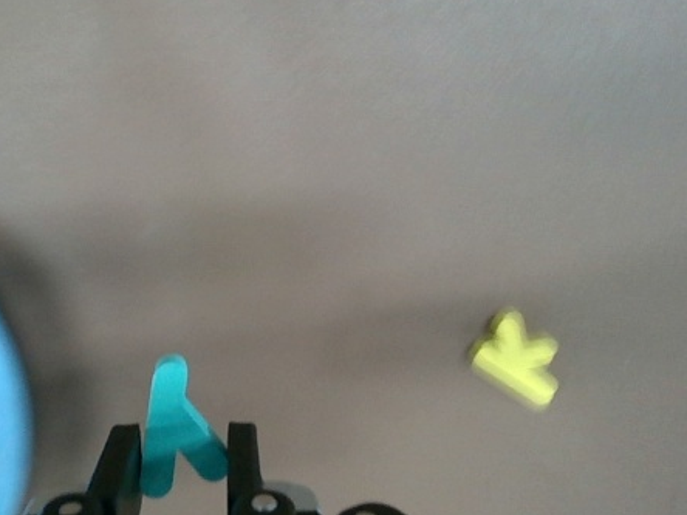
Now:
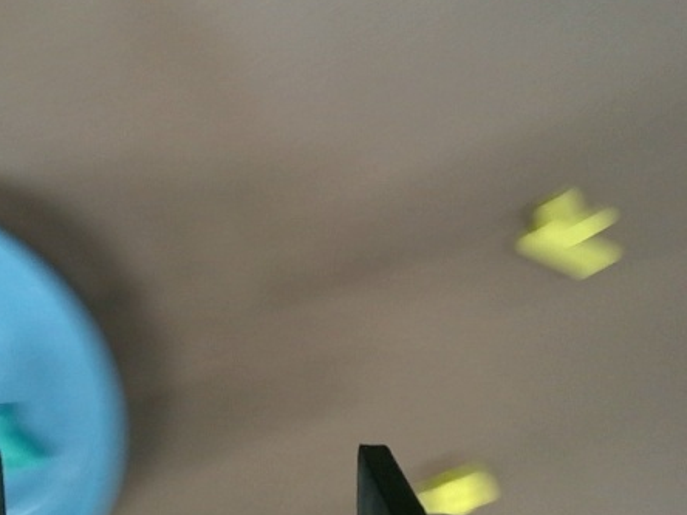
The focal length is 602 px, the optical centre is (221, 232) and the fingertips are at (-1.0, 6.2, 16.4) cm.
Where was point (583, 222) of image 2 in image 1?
[529, 346]
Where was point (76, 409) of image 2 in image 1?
out of view
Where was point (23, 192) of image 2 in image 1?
out of view
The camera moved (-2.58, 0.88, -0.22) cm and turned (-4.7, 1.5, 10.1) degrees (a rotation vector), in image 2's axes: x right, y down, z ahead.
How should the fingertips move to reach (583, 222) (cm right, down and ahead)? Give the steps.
Match in image 1: (529, 346)
Lens distortion: small
Without the rotation = (529, 346) rotated by (4.7, -1.5, -10.1) degrees = (518, 242)
Disparity in x = 518 - 583 = -65 px
Pixels from centre = 518 - 221 = 297 px
Depth = (focal length * move right - pixels from centre * move ahead) / disparity = (602 * (-2.58) - 297 * (-0.22)) / (-65) = (-1553.16 - (-65.34)) / (-65) = -1487.82 / (-65) = 22.9 cm
Right of the camera ≈ 14.0 cm
Down from the camera ≈ -0.4 cm
From the fingertips = (right, down, depth) - fingertips = (14.0, -0.4, 22.9) - (-1.0, 6.2, 16.4) = (15.0, -6.6, 6.5) cm
Is that point where the fingertips would close? no
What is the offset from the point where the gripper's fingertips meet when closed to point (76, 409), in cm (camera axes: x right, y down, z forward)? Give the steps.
Match in image 1: out of view, so can't triangulate
Depth ≈ 26.0 cm
Right of the camera = (x - centre x) * depth / focal length = (76 - 221) * 26.0 / 602 = -6.3 cm
Down from the camera = (y - centre y) * depth / focal length = (409 - 232) * 26.0 / 602 = 7.6 cm
From the fingertips = (right, down, depth) - fingertips = (-6.3, 7.6, 26.0) - (-1.0, 6.2, 16.4) = (-5.3, 1.4, 9.6) cm
Is that point where the fingertips would close? no
